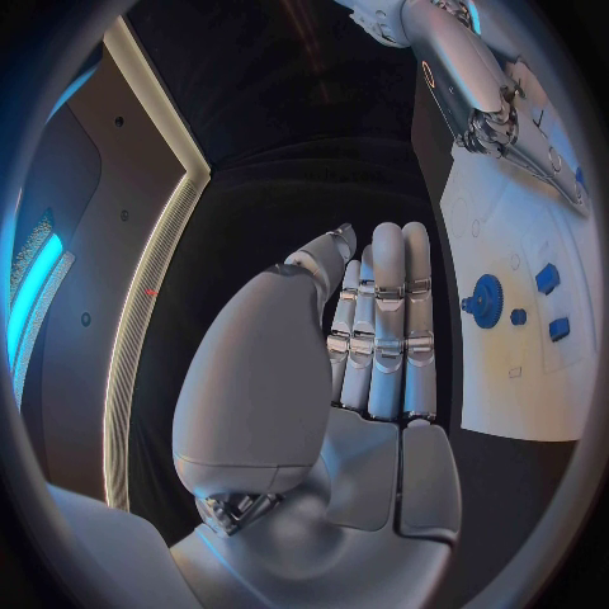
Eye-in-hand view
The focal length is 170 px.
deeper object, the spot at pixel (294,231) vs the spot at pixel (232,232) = spot at pixel (232,232)
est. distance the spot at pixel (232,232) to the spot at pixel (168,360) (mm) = 741
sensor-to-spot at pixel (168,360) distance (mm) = 816
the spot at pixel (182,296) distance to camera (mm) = 934
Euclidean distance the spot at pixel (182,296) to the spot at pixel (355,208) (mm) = 1090
